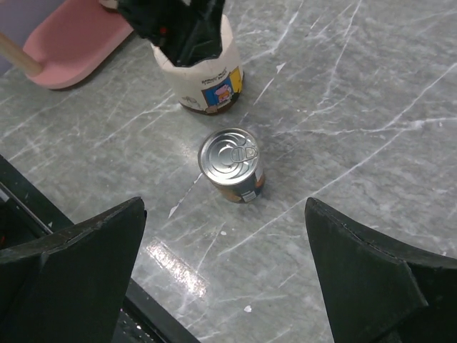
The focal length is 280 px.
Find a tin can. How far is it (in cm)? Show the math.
Position in the image: (229, 153)
Edges: (213, 184), (256, 144)
Size in pixels = sqrt((256 - 213)^2 + (184 - 144)^2) = 59 px
True size: about 6.9 cm
Depth = focal length * true size / size in pixels = 280 * 6.9 / 59 = 32.7 cm
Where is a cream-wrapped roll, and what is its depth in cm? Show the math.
Position in the image: (207, 87)
Edges: (170, 86), (238, 56)
Size in pixels = sqrt((238 - 170)^2 + (86 - 56)^2) = 74 px
True size: about 10.9 cm
Depth = focal length * true size / size in pixels = 280 * 10.9 / 74 = 41.2 cm
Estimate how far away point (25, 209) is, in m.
0.49
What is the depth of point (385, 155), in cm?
40.9
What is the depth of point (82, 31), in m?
0.55
